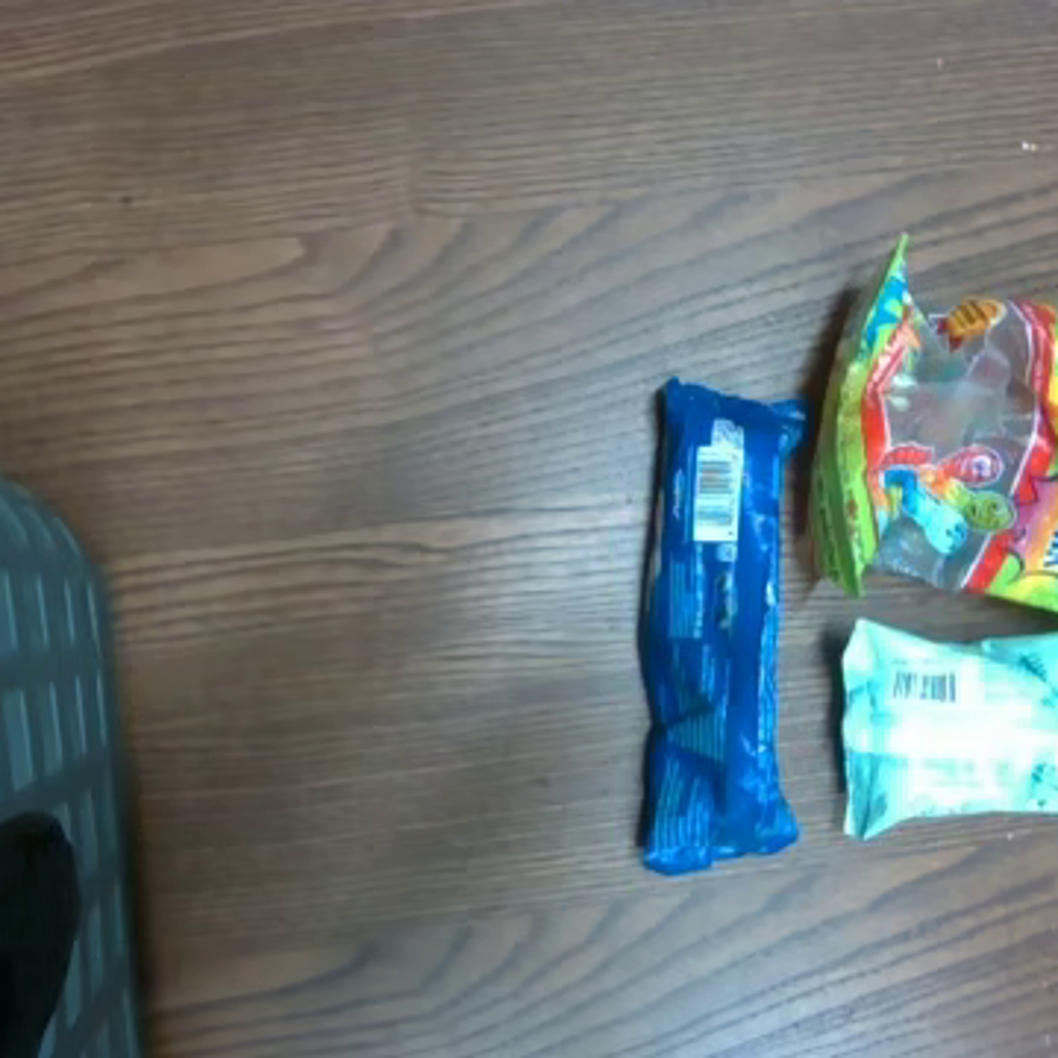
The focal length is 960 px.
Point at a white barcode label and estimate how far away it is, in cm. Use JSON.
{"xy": [721, 459], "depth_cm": 36.3}
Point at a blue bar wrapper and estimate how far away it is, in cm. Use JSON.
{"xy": [721, 818], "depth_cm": 35.4}
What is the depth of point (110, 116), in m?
0.387
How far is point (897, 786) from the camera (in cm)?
36.1
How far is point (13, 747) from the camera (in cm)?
25.9
